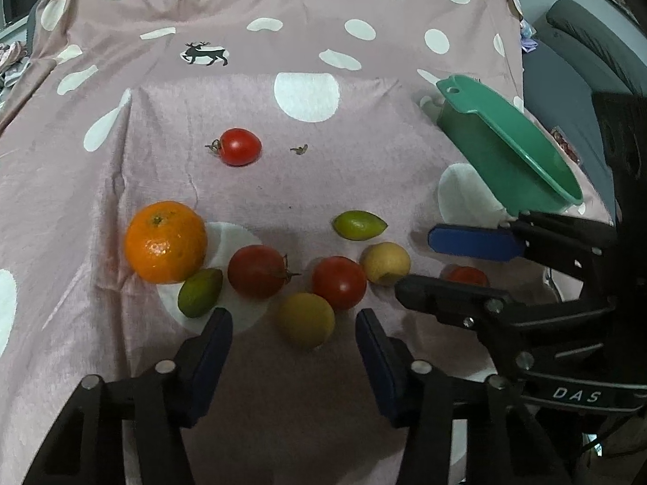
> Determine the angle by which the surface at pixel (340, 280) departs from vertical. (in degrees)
78 deg
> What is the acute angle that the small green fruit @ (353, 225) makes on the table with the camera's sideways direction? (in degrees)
5 deg
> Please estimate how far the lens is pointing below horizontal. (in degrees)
55 deg
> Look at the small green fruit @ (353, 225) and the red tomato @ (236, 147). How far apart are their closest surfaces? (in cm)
7.2 cm
